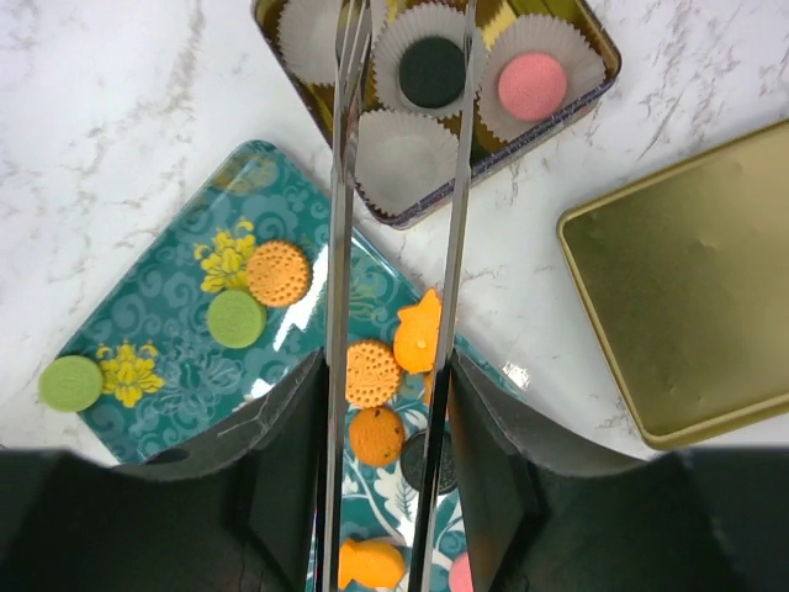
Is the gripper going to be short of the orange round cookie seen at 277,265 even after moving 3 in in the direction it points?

Yes.

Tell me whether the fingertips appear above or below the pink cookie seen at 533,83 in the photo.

Below.

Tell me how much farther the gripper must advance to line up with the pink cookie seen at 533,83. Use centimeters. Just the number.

22.8

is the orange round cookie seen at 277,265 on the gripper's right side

No.

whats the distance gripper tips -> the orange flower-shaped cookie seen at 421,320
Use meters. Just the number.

0.176

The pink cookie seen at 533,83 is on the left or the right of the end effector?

right

